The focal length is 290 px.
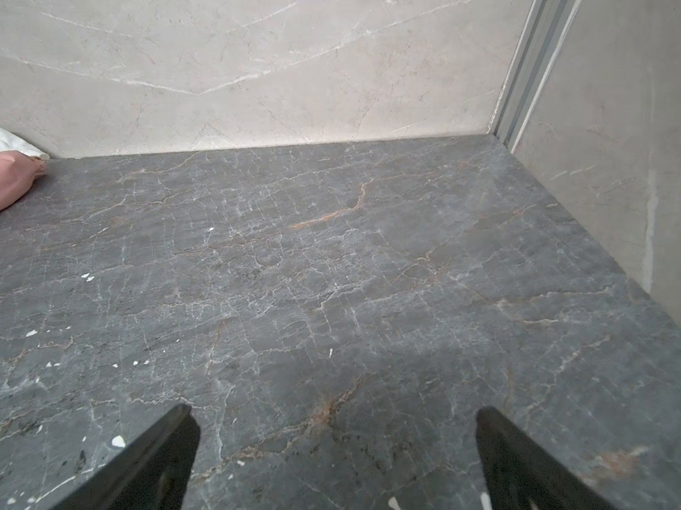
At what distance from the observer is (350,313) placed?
0.741 feet

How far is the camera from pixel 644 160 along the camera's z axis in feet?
0.942

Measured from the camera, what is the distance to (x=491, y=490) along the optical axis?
0.086m

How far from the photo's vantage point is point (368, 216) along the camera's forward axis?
302 millimetres

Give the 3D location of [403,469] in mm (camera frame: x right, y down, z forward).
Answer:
(35, 112, 160)

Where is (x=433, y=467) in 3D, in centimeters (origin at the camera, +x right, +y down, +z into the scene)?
(5.2, 11.2, 16.1)

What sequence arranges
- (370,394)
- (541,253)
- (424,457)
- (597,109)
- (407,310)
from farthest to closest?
(597,109) → (541,253) → (407,310) → (370,394) → (424,457)

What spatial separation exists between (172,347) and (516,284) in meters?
0.276

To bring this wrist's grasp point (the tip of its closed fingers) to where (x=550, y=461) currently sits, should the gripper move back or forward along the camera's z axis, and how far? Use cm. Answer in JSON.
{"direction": "back", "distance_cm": 2.6}

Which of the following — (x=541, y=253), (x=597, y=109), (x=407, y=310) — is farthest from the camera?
(x=597, y=109)

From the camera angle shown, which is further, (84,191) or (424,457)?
(84,191)

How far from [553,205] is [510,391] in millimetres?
220

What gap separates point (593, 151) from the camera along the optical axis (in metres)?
0.337

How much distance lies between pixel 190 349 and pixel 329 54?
363 millimetres

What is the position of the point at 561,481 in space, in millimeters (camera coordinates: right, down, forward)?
(48, 46, 63)

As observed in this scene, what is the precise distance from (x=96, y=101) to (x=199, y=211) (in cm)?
23.8

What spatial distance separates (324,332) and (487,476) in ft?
0.455

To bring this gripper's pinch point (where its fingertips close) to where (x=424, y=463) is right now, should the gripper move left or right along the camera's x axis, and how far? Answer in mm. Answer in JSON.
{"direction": "right", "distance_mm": 50}

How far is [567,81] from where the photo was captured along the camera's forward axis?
0.360 metres

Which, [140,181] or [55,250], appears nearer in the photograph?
[55,250]

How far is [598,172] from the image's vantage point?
0.332 metres

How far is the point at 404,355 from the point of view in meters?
0.203

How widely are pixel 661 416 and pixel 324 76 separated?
1.444ft

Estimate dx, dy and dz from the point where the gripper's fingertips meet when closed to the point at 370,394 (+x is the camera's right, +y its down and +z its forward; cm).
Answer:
(2.2, 3.5, 9.2)

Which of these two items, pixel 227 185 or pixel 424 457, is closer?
pixel 424 457

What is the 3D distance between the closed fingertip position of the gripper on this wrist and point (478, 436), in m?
0.048

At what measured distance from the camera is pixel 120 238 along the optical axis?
0.927 feet
